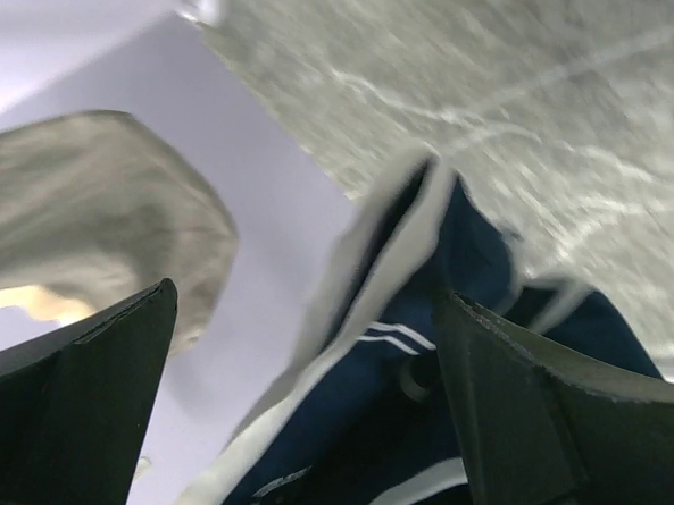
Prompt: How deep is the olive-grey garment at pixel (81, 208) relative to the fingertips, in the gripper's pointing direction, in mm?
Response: 189 mm.

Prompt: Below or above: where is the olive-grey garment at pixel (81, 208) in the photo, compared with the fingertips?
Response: Above.

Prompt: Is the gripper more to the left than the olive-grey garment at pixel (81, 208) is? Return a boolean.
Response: False

